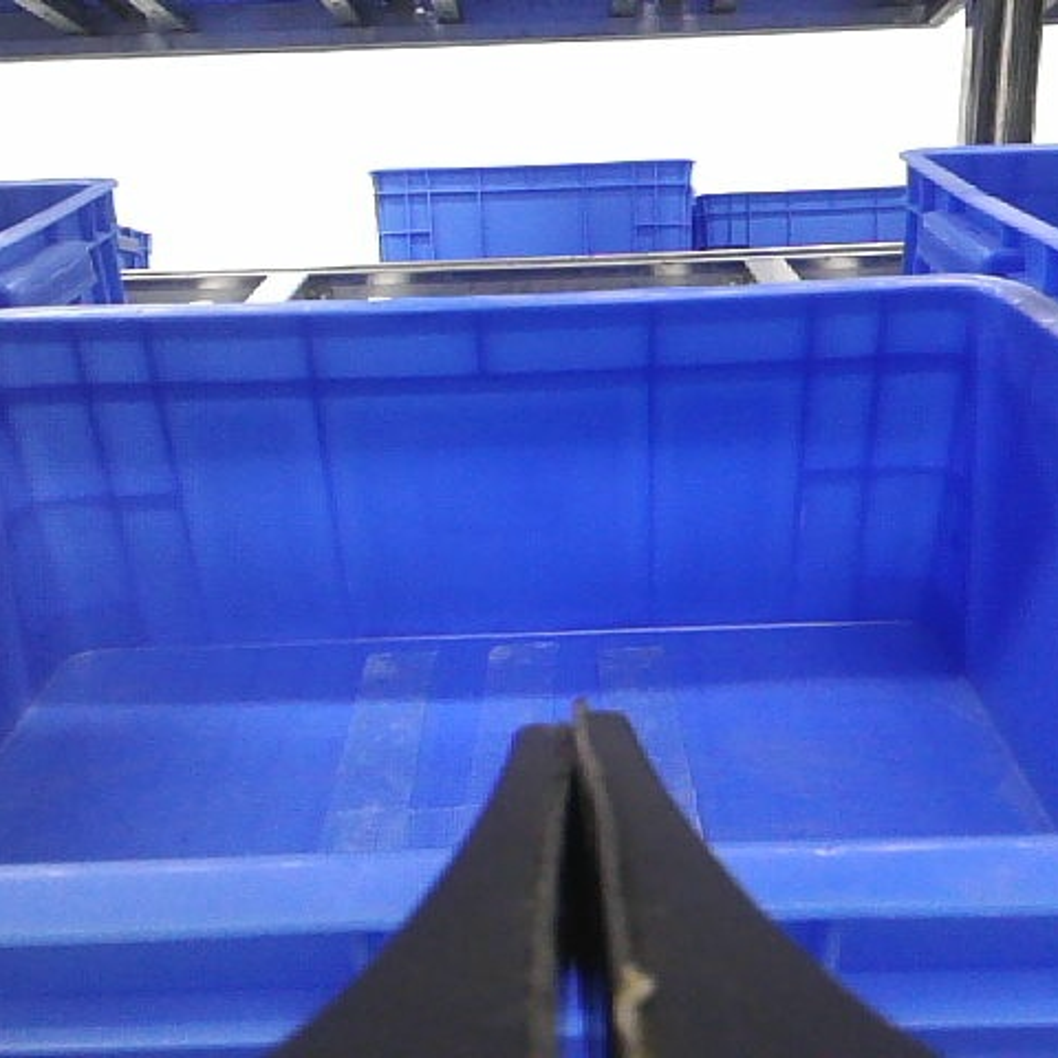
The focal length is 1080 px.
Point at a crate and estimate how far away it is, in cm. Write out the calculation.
Pixel: (611, 208)
Opposite edges: (377, 216), (689, 205)
Span in the image = sqrt((689 - 377)^2 + (216 - 205)^2) = 312 px
True span ≈ 33.8 cm
Distance from the camera = focal length * true span / span in the image = 1080 * 33.8 / 312 = 117.0 cm
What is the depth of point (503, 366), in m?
0.425
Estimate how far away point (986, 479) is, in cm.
41.8
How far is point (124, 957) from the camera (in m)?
0.185
